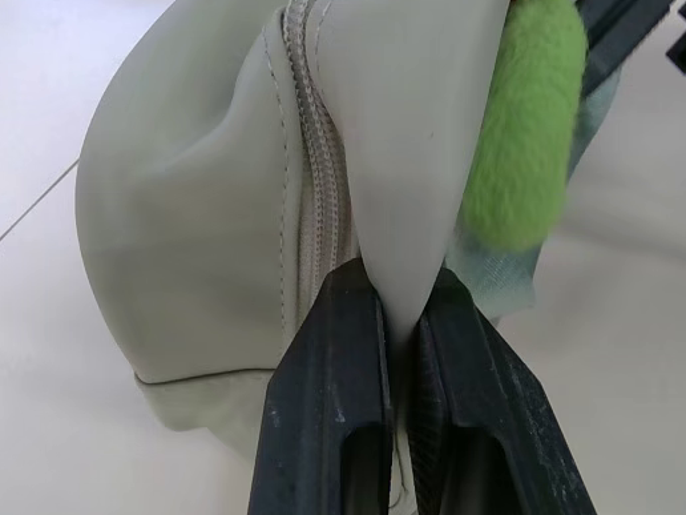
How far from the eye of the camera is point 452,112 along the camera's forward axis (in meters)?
0.07

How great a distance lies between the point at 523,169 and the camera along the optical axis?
9.1 cm

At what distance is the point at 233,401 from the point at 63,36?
0.33 metres

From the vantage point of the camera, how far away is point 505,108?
9.1 cm

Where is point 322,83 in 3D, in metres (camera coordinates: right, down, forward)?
(-0.003, -0.028, 0.083)

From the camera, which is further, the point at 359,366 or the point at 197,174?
the point at 197,174

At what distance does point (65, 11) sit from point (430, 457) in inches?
16.54

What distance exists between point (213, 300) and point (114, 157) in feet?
0.12

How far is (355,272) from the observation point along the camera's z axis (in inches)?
3.19

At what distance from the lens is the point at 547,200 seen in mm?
93

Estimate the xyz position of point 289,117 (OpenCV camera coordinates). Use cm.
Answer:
(-0.9, -2.3, 8.8)

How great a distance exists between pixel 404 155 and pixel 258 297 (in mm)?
54

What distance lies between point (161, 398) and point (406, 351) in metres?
0.09

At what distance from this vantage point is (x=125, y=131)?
0.347ft

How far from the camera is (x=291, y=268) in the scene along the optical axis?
0.10m

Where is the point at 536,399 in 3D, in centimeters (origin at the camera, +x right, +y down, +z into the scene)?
(2.3, 1.7, 6.5)

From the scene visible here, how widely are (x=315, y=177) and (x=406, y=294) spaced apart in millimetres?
30

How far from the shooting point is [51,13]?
0.37 metres

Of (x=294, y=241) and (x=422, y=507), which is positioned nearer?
(x=422, y=507)

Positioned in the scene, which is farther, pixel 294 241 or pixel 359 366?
pixel 294 241

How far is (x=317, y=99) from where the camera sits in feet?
0.28
